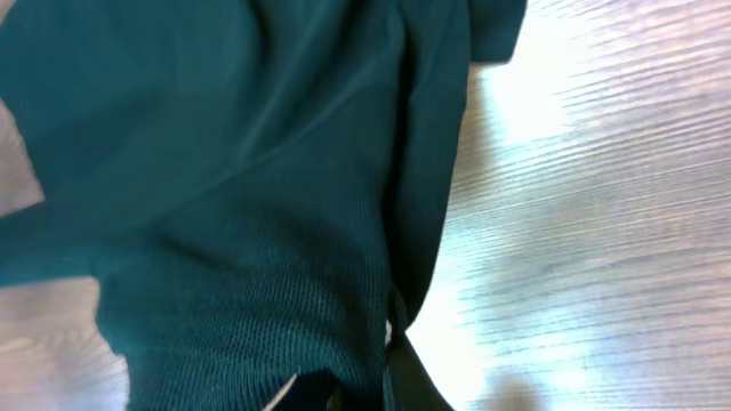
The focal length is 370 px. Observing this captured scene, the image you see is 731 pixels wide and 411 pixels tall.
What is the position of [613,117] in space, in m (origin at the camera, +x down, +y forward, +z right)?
(-0.060, 0.255, 0.175)

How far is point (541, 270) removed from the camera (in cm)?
28.4

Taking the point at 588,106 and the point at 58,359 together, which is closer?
the point at 588,106

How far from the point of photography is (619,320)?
0.888 ft

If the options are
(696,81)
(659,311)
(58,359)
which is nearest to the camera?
(696,81)

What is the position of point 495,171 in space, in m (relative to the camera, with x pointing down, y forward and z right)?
(-0.025, 0.286, 0.103)

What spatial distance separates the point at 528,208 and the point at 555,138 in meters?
0.055

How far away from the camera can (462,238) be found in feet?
0.990

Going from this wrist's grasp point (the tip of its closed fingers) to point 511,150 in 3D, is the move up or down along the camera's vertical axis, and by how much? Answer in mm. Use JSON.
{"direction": "up", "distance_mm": 76}

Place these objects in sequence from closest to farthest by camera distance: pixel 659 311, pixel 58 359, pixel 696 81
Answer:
pixel 696 81 < pixel 659 311 < pixel 58 359

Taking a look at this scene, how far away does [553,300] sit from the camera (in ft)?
0.933

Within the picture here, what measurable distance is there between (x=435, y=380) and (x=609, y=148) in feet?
0.766

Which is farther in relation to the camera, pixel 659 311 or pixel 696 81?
pixel 659 311

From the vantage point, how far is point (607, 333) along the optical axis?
0.902 feet

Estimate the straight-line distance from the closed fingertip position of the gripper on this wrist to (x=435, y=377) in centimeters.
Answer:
26.8

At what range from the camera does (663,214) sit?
0.831ft

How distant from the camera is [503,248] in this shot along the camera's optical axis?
0.292 meters

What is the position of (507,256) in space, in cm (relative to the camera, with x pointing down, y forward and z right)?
(4.1, 29.1, 11.5)

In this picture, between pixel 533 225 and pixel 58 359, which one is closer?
pixel 533 225

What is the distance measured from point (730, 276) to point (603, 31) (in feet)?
0.608

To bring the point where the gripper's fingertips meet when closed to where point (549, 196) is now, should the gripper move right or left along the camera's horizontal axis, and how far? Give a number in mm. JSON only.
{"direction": "right", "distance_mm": 140}

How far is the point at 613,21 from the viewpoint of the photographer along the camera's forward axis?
0.248 metres

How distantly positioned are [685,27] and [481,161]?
0.491 ft

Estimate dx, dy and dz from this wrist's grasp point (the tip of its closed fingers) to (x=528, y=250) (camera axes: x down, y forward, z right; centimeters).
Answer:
(0.1, 19.1, 12.9)

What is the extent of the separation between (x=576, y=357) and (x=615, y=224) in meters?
0.108

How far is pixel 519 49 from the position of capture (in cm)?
27.0

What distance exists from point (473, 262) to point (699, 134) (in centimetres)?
17.2
